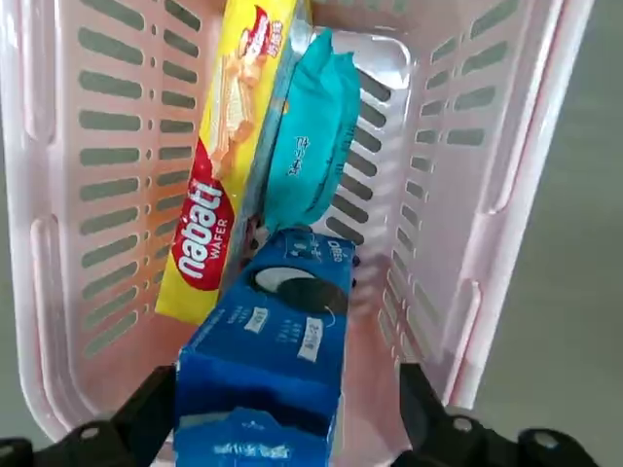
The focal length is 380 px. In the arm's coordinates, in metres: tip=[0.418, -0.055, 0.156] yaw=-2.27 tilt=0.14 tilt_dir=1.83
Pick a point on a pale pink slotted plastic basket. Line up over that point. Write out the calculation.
Pale pink slotted plastic basket: pixel (545, 146)
Where the gripper would land: (292, 367)
Gap right in the image ≈ 0.091 m
Gap up in the image ≈ 0.088 m
Image right, in the arm's axes = (cos(yaw), sin(yaw)) = (cos(-2.27), sin(-2.27)) = (-0.644, -0.765)
Image up, in the arm's axes = (-sin(yaw), cos(yaw)) = (0.765, -0.644)
Move = gap right × image right + gap up × image up = 0.091 × (-0.644, -0.765) + 0.088 × (0.765, -0.644) = (0.009, -0.126) m
Target = tip + move = (0.418, -0.055) + (0.009, -0.126) = (0.427, -0.181) m
Length of the move = √(0.009² + (-0.126)²) = 0.126 m
Lined up before moving (within 0.02 m)? 0.126 ≥ 0.02, so no
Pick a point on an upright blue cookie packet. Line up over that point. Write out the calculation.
Upright blue cookie packet: pixel (268, 356)
Where the gripper would land: (292, 367)
Gap right in the image ≈ -0.006 m
Gap up in the image ≈ 0.015 m
Image right, in the arm's axes = (cos(yaw), sin(yaw)) = (cos(-2.27), sin(-2.27)) = (-0.644, -0.765)
Image up, in the arm's axes = (-sin(yaw), cos(yaw)) = (0.765, -0.644)
Move = gap right × image right + gap up × image up = -0.006 × (-0.644, -0.765) + 0.015 × (0.765, -0.644) = (0.015, -0.005) m
Target = tip + move = (0.418, -0.055) + (0.015, -0.005) = (0.433, -0.060) m
Length of the move = √(0.015² + (-0.005)²) = 0.016 m
Lined up before moving (within 0.02 m)? 0.016 < 0.02, so yes
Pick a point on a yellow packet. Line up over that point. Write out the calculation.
Yellow packet: pixel (227, 165)
Where the gripper would land: (292, 367)
Gap right in the image ≈ -0.039 m
Gap up in the image ≈ 0.079 m
Image right, in the arm's axes = (cos(yaw), sin(yaw)) = (cos(-2.27), sin(-2.27)) = (-0.644, -0.765)
Image up, in the arm's axes = (-sin(yaw), cos(yaw)) = (0.765, -0.644)
Move = gap right × image right + gap up × image up = -0.039 × (-0.644, -0.765) + 0.079 × (0.765, -0.644) = (0.086, -0.021) m
Target = tip + move = (0.418, -0.055) + (0.086, -0.021) = (0.504, -0.076) m
Length of the move = √(0.086² + (-0.021)²) = 0.089 m
Lined up before moving (within 0.02 m)? 0.089 ≥ 0.02, so no
